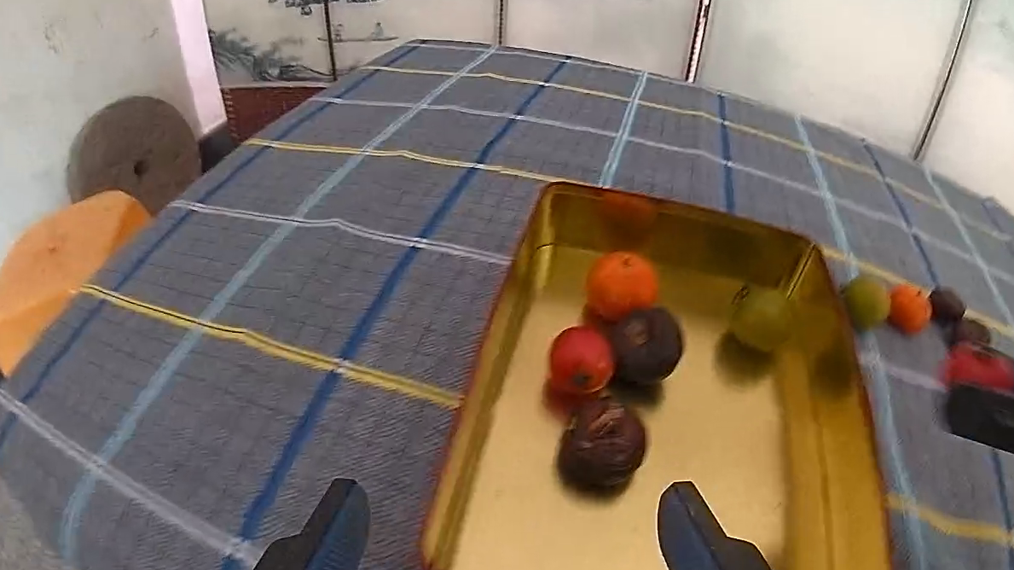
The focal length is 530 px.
Q1. If a spotlight crossed the photo starting at the left edge, would it light the gold tray at [771, 436] after or before lighting the centre?
A1. After

Q2. Swinging the camera left or right would put the gold tray at [771, 436] closer to the centre of view. Which is it?
A2. Right

Q3. Taking x to grow rightward, would the offset dx = x_centre - x_object for the green fruit at [866, 298] be negative or positive?
A3. Negative

